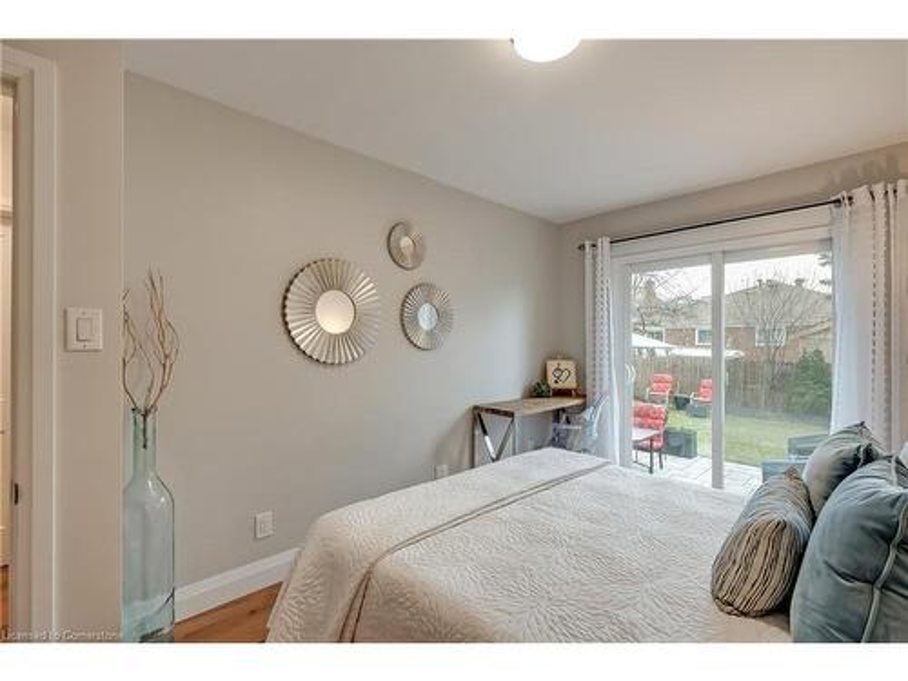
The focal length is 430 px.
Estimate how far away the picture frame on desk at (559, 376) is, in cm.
368.4
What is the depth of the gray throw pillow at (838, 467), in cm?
124.5
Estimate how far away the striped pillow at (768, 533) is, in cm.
99.0
